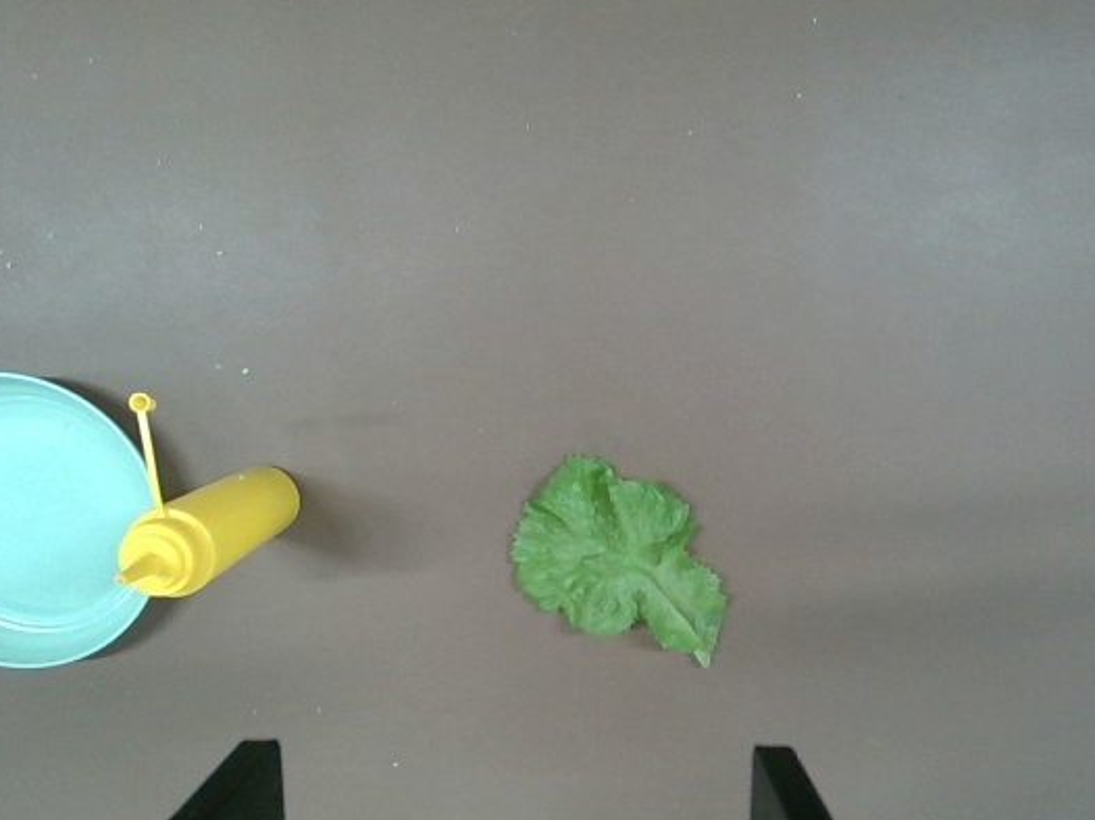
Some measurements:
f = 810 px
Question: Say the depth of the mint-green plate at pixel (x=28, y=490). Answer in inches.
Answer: 21.1 in

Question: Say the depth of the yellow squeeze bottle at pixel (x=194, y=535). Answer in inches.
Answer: 16.0 in

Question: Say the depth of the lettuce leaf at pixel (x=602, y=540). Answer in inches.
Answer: 21.2 in

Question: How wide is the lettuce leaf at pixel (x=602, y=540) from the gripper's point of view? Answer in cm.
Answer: 14.1 cm

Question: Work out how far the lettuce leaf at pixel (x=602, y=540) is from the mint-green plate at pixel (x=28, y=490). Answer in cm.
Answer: 38.8 cm

